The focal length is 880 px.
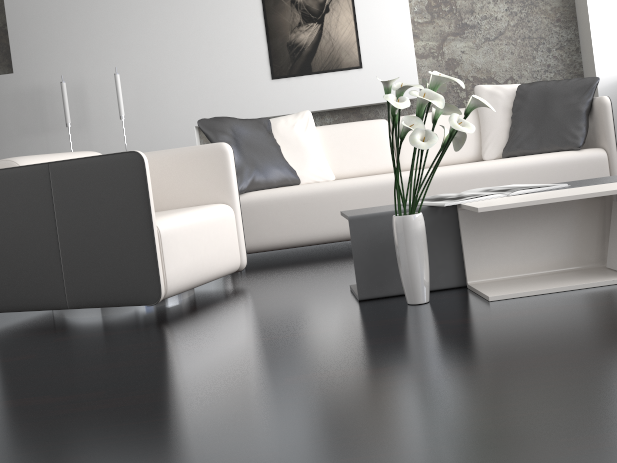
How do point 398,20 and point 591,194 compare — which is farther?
point 398,20

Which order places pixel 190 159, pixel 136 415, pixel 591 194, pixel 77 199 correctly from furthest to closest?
pixel 190 159
pixel 77 199
pixel 591 194
pixel 136 415

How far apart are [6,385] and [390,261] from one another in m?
1.39

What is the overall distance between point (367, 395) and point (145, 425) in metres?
0.51

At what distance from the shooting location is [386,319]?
9.49ft

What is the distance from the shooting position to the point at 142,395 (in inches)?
91.3

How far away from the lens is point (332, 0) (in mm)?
7041

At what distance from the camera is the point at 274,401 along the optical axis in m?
2.12

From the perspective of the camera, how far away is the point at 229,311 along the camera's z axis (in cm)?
340

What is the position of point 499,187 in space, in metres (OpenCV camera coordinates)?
(0.76, -0.18, 3.52)

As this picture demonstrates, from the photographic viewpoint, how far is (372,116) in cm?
742

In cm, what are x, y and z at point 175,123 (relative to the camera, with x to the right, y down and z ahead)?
(-108, -88, 710)

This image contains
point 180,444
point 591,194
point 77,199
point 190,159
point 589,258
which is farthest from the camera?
point 190,159

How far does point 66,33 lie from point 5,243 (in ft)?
12.3

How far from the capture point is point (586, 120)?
4904 millimetres

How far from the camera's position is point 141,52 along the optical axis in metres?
7.04

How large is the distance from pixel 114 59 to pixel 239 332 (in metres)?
4.62

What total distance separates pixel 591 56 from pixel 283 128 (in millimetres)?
3249

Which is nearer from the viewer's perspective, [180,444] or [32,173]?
[180,444]

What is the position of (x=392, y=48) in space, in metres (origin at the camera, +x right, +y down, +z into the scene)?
(0.68, -1.49, 7.09)

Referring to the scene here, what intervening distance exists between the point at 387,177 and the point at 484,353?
2.53 meters

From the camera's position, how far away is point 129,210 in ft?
11.3
